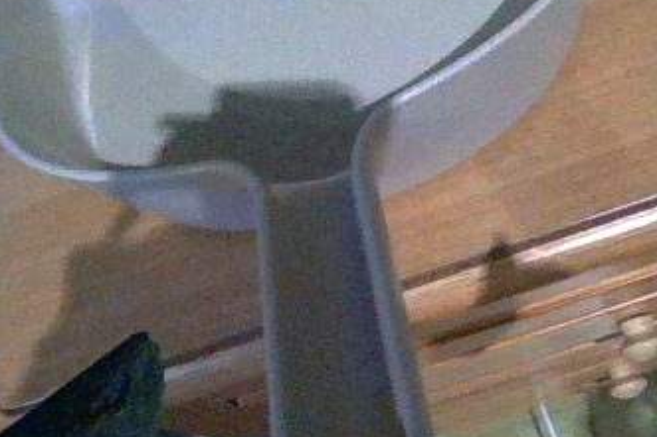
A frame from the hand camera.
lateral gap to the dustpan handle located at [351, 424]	20 mm to the left
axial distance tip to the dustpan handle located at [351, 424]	39 mm
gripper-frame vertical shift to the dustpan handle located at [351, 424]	50 mm down
